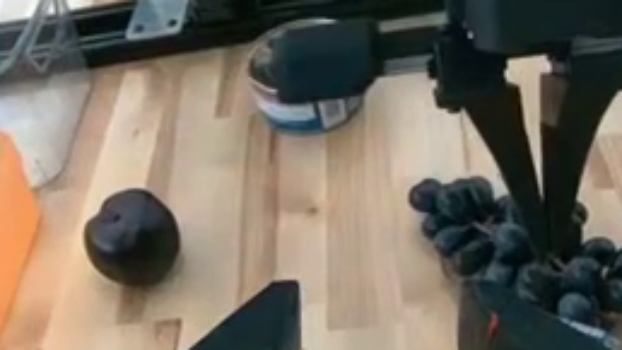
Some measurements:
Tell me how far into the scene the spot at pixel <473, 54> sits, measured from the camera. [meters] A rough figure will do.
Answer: The depth is 0.28 m.
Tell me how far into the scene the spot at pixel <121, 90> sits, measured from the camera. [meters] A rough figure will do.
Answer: The depth is 0.66 m.
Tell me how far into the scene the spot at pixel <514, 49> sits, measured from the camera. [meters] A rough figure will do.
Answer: The depth is 0.23 m.
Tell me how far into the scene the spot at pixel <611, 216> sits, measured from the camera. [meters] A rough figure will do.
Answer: The depth is 0.46 m.
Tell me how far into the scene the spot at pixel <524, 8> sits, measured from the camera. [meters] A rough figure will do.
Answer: The depth is 0.22 m.
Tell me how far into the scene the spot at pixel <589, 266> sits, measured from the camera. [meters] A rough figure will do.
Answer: The depth is 0.38 m.
